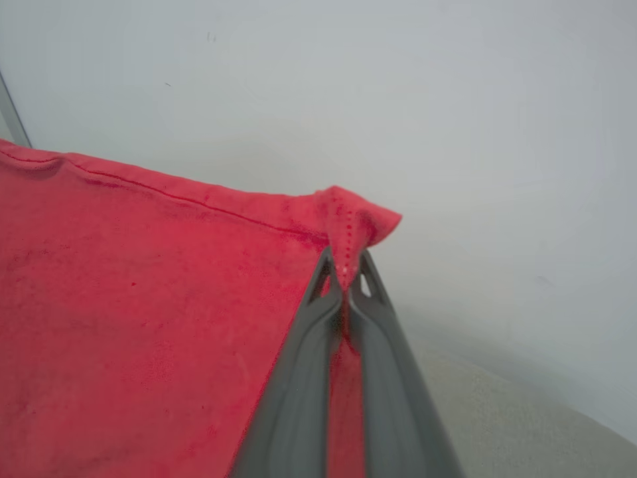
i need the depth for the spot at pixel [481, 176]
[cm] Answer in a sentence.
The camera is separated from the spot at pixel [481, 176] by 38.8 cm.
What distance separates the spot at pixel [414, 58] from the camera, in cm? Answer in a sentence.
The distance between the lens and the spot at pixel [414, 58] is 35.9 cm.
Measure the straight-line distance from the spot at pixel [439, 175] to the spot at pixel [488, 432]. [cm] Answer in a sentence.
In the real scene, the spot at pixel [439, 175] and the spot at pixel [488, 432] are separated by 29.8 cm, point to point.
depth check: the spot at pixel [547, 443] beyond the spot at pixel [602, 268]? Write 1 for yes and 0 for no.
0
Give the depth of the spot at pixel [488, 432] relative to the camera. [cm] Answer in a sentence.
The depth of the spot at pixel [488, 432] is 31.7 cm.
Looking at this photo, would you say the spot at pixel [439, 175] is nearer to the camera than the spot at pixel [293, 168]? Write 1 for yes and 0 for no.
1
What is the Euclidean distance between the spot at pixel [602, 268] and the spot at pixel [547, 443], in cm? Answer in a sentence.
The spot at pixel [602, 268] and the spot at pixel [547, 443] are 21.5 cm apart.
